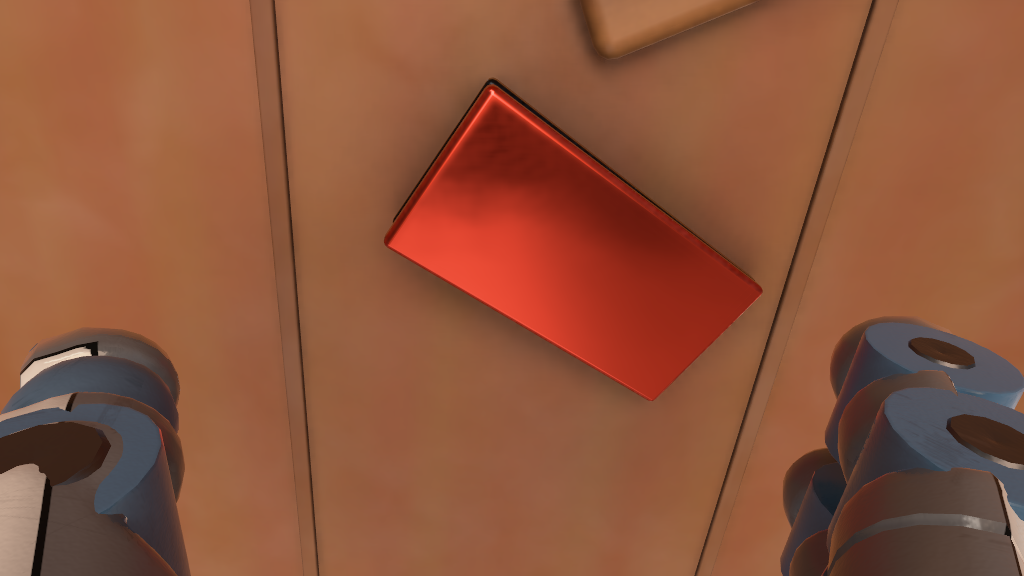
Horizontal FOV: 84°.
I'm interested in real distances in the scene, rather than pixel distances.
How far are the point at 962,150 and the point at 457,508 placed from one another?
0.201 metres

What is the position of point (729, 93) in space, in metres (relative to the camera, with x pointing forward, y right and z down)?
(0.156, 0.059, -0.053)

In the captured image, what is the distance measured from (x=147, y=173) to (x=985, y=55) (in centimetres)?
23.3

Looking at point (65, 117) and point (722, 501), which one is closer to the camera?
point (65, 117)

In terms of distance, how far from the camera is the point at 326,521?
0.726 ft

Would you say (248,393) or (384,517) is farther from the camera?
(384,517)

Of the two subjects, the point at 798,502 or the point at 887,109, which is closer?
the point at 798,502

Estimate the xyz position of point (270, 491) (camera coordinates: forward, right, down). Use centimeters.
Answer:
(21.5, -9.1, 7.7)

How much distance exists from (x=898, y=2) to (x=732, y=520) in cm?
18.0

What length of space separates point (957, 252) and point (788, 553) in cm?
12.3

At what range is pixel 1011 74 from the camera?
6.05 inches

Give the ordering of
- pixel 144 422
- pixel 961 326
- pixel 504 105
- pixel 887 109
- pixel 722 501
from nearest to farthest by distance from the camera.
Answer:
1. pixel 144 422
2. pixel 504 105
3. pixel 887 109
4. pixel 961 326
5. pixel 722 501

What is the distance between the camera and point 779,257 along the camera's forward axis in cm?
17.6

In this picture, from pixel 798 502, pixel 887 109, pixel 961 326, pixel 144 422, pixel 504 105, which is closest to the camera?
pixel 144 422

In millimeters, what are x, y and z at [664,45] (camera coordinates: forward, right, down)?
(151, 40, -64)

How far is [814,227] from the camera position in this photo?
170 mm

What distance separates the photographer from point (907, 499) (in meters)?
0.060

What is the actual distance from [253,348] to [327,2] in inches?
4.31

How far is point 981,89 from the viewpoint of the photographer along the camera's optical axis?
155 mm

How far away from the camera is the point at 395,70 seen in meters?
0.153

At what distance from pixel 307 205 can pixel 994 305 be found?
0.713 feet

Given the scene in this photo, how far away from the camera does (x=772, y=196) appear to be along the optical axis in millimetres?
168

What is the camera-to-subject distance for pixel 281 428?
0.665ft
